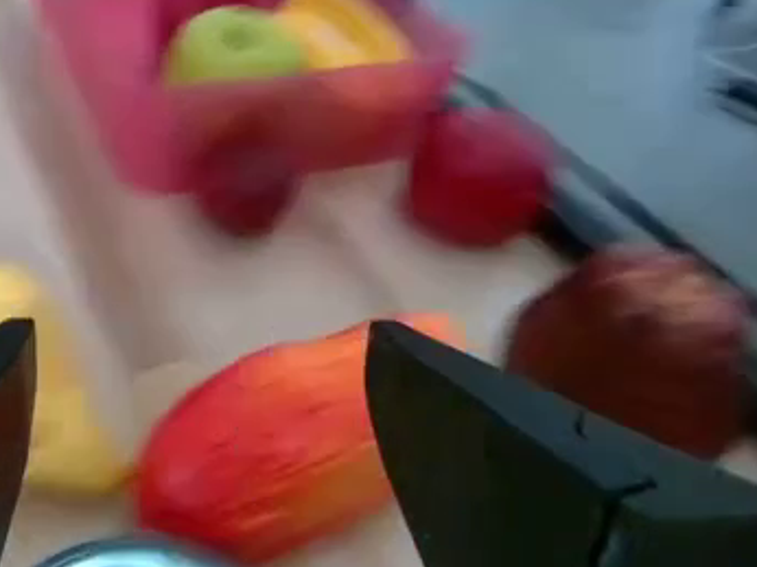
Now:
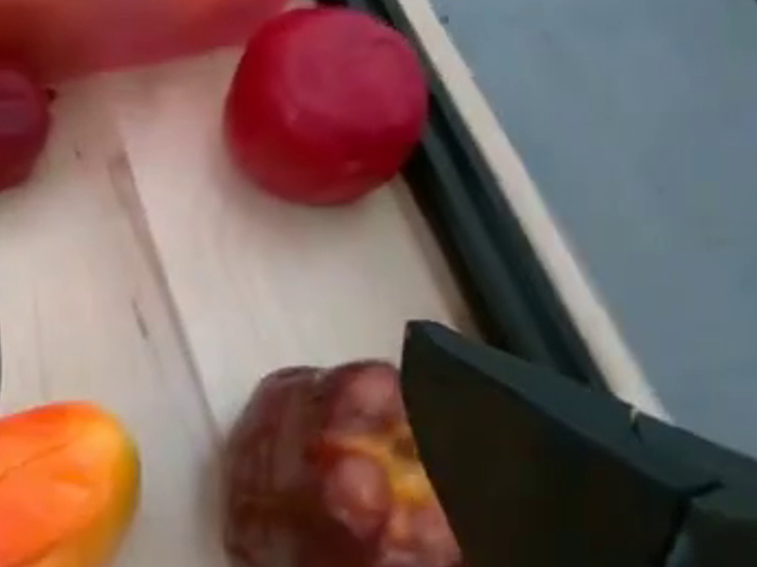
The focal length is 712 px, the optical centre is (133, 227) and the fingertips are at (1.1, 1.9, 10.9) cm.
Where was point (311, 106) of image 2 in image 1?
[467, 167]
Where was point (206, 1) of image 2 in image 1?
[378, 111]
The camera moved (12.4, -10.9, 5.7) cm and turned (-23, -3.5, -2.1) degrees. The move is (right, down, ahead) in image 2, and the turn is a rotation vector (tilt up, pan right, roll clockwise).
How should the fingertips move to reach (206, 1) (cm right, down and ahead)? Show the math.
Match in image 1: (378, 111)
Lens distortion: small
With the camera's turn undone = (378, 111) rotated by (23, 3.5, 2.1) degrees = (485, -218)
Shift in x = 485 - 206 = 279 px
Pixels from centre = 485 - 133 = 352 px
Depth = (focal length · move right - pixels from centre · move ahead) / shift = (712 · 12.4 - 352 · 5.7) / 279 = (8828.8 - 2006.4) / 279 = 6822.4 / 279 = 24.5 cm
Right of the camera = (x - centre x) · depth / focal length = (206 - 133) · 24.5 / 712 = 2.5 cm
Down from the camera = (y - centre y) · depth / focal length = (1 - 227) · 24.5 / 712 = -7.8 cm
Offset = (right, down, depth) - fingertips = (2.5, -7.8, 24.5) - (1.1, 1.9, 10.9) = (1.4, -9.7, 13.6) cm
Between the fingers? no
